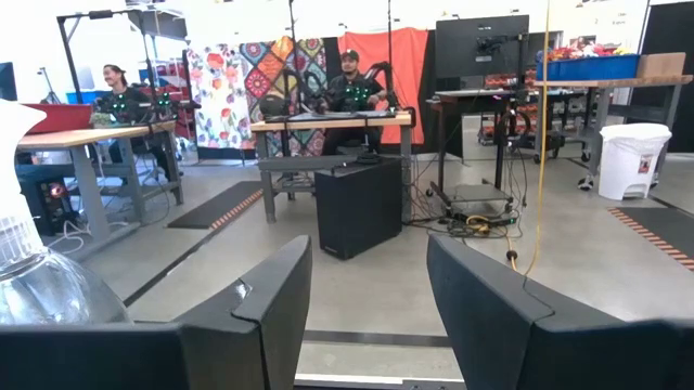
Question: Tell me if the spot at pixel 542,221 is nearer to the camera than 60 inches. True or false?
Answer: False.

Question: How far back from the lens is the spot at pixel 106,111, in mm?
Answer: Approximately 2966 millimetres.

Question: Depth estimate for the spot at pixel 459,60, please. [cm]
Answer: Approximately 261.4 centimetres.

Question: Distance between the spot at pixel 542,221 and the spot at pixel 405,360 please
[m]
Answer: Approximately 1.792 metres.

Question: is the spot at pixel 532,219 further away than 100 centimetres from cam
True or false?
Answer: True.

